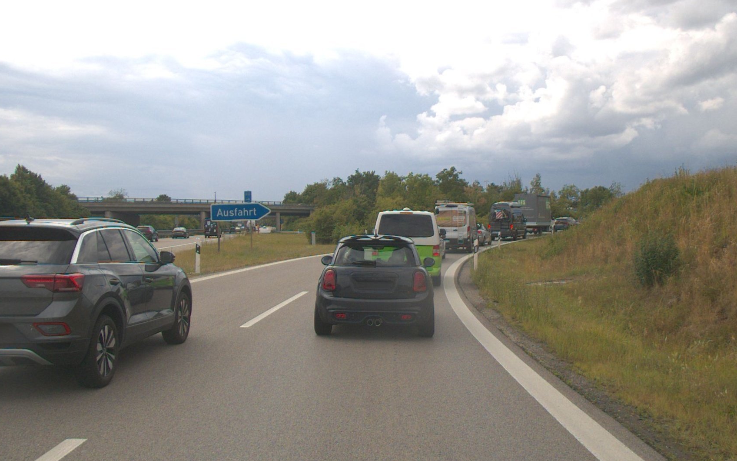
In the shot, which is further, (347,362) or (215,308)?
(215,308)

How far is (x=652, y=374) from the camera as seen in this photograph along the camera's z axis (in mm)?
7256

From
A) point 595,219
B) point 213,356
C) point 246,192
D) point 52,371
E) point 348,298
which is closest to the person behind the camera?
point 52,371

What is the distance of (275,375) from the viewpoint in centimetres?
738

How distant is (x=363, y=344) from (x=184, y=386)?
3.09 meters

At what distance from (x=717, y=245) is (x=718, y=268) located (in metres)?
2.15

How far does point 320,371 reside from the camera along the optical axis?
7.53 metres

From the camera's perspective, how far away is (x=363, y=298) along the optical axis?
972cm

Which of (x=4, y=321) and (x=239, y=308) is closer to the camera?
(x=4, y=321)

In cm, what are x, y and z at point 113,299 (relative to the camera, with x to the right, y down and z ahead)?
(-249, 65, 685)

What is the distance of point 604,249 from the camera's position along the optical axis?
22.5 meters

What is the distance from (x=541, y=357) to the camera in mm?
8996

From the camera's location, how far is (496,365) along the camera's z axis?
314 inches

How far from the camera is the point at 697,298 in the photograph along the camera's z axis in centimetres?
1387

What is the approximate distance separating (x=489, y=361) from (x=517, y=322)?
12.8 feet

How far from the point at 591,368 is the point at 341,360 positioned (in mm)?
2868

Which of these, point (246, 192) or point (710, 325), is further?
point (246, 192)

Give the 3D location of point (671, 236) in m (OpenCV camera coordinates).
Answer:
(8.28, 0.16, 19.25)

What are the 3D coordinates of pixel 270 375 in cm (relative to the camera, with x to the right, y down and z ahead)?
(-103, 145, 736)

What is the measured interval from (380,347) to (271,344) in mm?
1448

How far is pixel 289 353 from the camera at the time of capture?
28.2ft

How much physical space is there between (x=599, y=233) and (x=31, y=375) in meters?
24.0

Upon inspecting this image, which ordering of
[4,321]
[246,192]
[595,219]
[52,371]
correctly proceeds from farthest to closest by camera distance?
[246,192] > [595,219] > [52,371] > [4,321]
